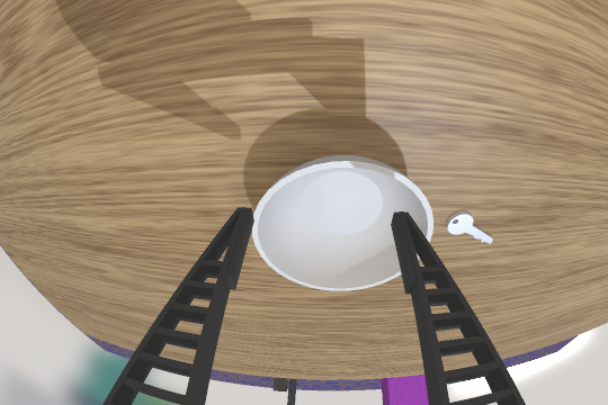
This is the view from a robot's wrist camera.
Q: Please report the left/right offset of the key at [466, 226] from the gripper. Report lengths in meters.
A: right by 0.096 m
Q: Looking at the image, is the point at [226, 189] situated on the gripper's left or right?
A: left
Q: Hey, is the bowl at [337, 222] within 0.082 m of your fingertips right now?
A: yes
